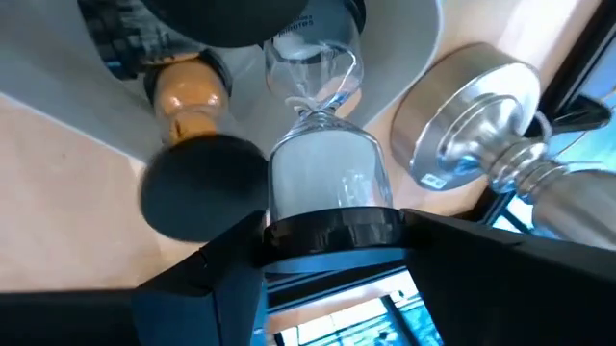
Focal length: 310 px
Comparing how far the hourglass located at (322, 183) and the black-capped amber bottle located at (192, 96) are from the camera, the farther is the black-capped amber bottle.
Along the camera's viewing axis, pixel (155, 212) is 10.2 cm out.
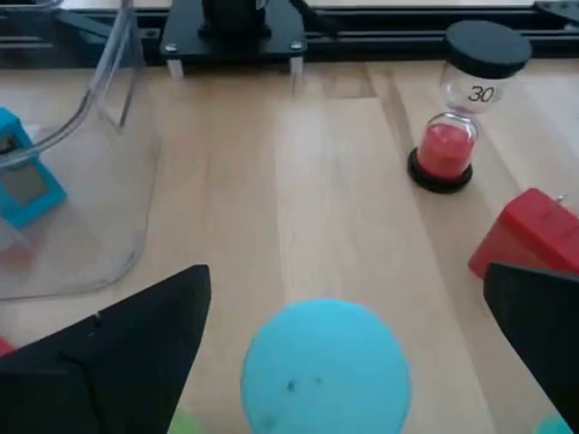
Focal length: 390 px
Comparing how far pixel (399, 58) and the red block located at (541, 235) are from the camera, the farther is pixel (399, 58).
Along the camera's viewing axis, pixel (15, 329) is 21.2 cm out.
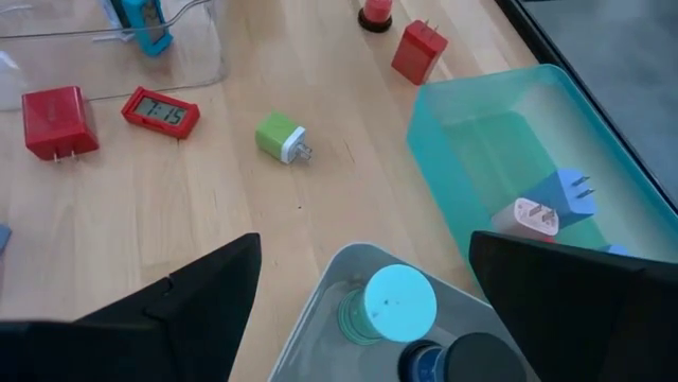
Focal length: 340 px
Comparing how far the teal disc located at (400, 302) and the grey tray located at (317, 329) are from the camera, the farther is the grey tray.
Along the camera's viewing axis, pixel (95, 32) is 37.4 cm out.
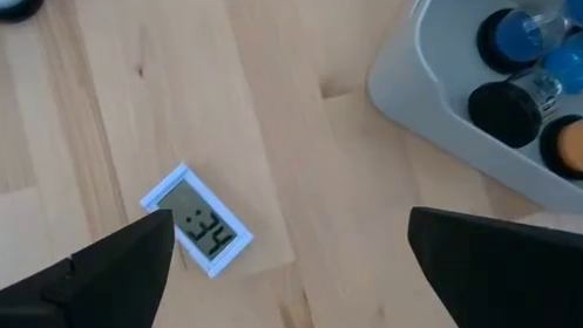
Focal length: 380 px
Comparing how far the grey tray located at (429, 90) and pixel (83, 308) are from the camera, the farther is the grey tray located at (429, 90).
Along the camera's viewing axis, the small white clock card located at (200, 234) is 22.3 cm out.
